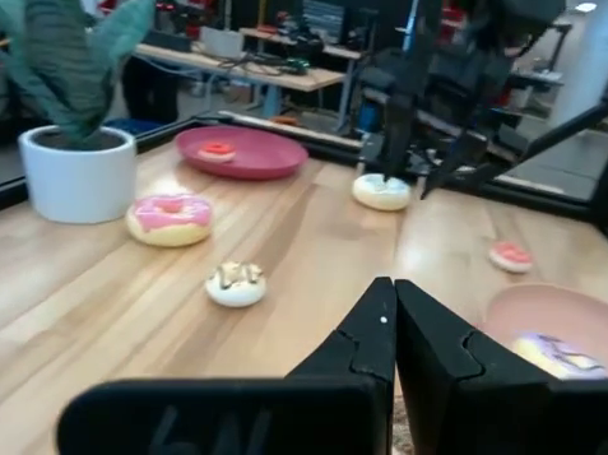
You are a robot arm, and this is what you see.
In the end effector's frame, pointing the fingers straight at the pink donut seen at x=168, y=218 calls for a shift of 19.3 cm to the left and 6.9 cm down.
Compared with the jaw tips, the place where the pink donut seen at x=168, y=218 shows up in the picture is higher.
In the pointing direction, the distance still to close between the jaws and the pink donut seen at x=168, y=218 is 27.8 cm.
